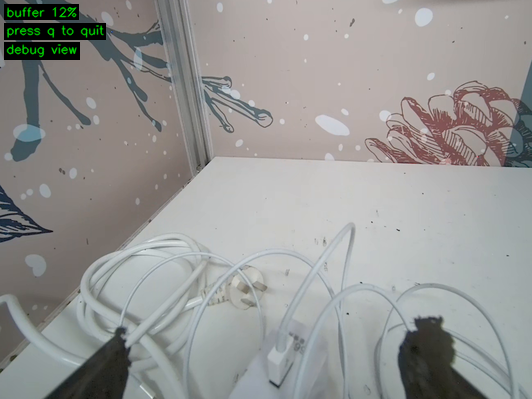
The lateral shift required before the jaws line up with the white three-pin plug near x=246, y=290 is 1.1 centimetres to the left.
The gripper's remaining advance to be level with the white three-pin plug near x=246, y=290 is 13.5 centimetres.
